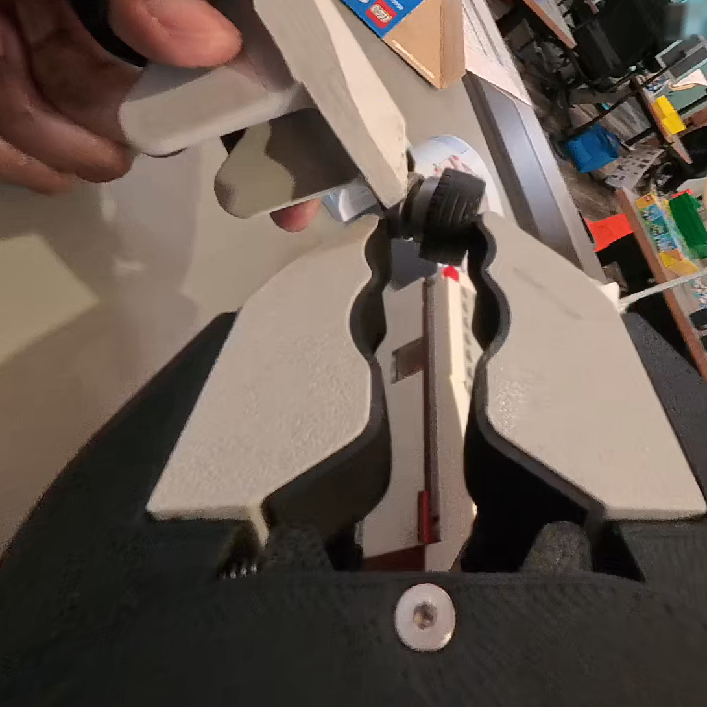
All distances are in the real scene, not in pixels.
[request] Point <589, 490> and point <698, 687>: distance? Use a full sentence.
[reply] From point <589, 490> to point <698, 687> it is 0.022 m.
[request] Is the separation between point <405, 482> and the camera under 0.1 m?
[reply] no
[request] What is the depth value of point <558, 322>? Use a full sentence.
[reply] In camera coordinates, point <558, 322> has a depth of 0.088 m.
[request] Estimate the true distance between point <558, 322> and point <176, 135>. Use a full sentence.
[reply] As the crow flies, point <558, 322> to point <176, 135> is 0.097 m.
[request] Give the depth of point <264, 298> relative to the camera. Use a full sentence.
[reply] The distance from the camera to point <264, 298> is 0.101 m.
